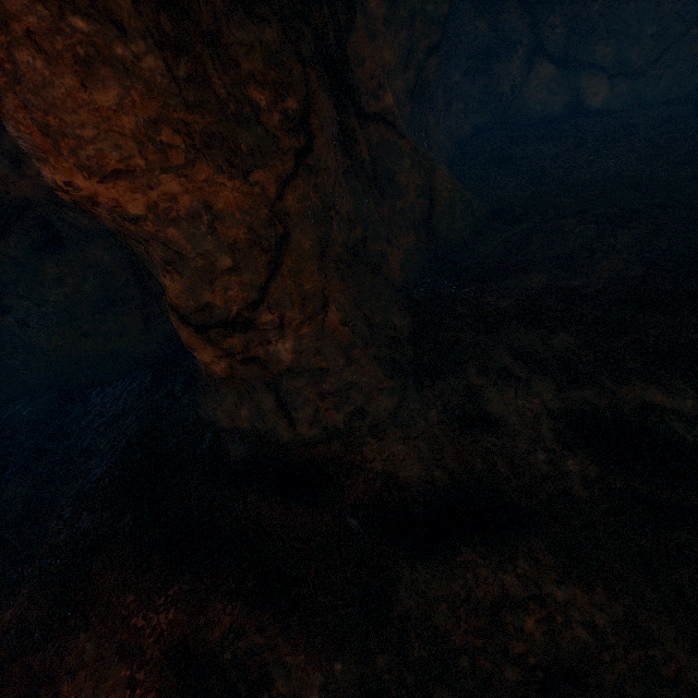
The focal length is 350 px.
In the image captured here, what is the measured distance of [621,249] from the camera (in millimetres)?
3828

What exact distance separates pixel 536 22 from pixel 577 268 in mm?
6792

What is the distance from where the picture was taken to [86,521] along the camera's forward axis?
124 inches

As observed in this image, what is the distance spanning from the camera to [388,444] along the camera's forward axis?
281 cm

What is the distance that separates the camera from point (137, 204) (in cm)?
221

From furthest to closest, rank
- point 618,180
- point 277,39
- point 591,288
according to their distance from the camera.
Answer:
point 618,180, point 591,288, point 277,39

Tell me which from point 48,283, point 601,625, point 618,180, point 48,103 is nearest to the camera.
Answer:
point 601,625

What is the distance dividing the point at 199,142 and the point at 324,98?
1.48 metres

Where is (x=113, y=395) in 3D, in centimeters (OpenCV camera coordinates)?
(-320, 63, 475)

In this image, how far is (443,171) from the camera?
16.2 ft

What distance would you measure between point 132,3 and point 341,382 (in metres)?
2.61

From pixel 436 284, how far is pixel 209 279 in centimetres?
279

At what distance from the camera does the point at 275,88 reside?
8.52 ft

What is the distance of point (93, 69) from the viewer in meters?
1.84

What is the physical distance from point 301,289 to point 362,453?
4.60 ft

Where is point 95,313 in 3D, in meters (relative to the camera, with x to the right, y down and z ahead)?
(-3.46, -0.48, 4.76)

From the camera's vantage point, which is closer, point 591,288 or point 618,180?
point 591,288

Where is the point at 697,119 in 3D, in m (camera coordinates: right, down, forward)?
(5.66, -3.73, 5.67)

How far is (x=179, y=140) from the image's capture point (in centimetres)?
211

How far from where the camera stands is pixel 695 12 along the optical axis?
623 centimetres

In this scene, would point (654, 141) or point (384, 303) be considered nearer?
point (384, 303)

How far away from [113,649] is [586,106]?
11.2m

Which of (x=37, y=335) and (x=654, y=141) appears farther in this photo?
(x=654, y=141)
